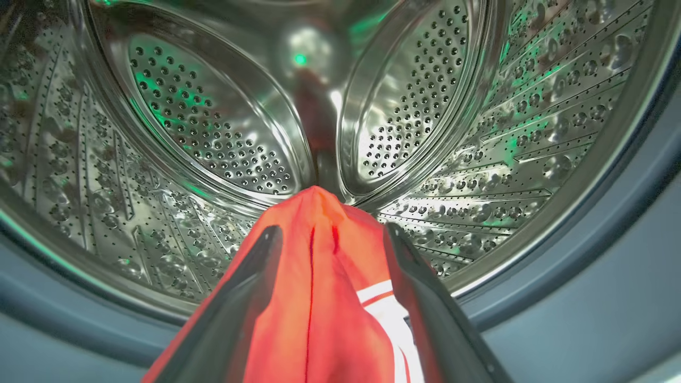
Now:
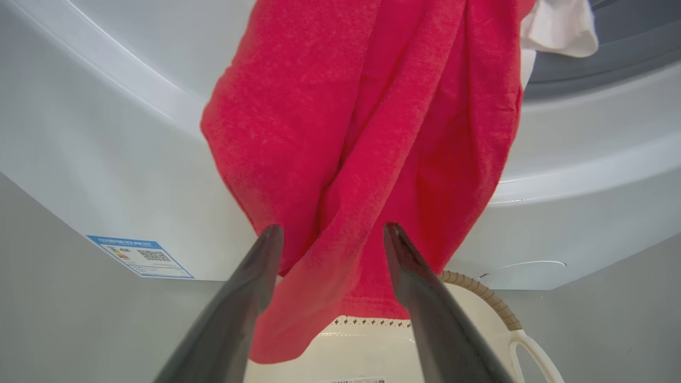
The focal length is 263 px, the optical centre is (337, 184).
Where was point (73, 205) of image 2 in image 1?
out of view
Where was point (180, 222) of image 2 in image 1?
out of view
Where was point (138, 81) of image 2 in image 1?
out of view
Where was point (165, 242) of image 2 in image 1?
out of view
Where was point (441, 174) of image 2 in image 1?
out of view
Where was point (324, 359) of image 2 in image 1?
out of view
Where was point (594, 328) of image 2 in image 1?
out of view
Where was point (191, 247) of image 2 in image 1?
out of view
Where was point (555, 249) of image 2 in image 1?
out of view
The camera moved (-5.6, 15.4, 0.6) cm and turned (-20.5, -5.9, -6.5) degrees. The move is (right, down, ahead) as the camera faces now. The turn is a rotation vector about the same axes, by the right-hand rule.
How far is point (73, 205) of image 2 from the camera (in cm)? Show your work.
Same point in image 1: out of view, so can't triangulate
Depth by eye ~ 19.6 cm
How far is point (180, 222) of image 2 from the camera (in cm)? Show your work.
Same point in image 1: out of view, so can't triangulate
Depth by eye ~ 22.1 cm
